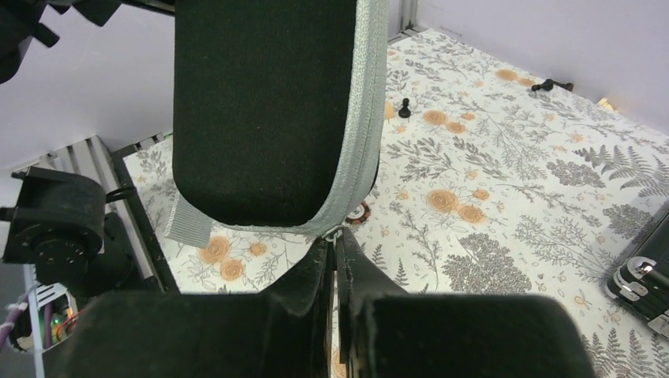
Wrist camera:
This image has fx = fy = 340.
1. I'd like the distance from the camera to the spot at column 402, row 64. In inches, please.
27.3 in
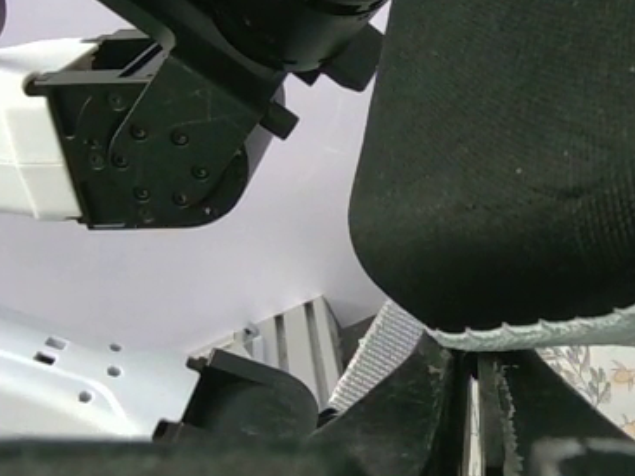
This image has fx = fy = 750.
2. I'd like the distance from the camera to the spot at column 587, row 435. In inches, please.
3.0 in
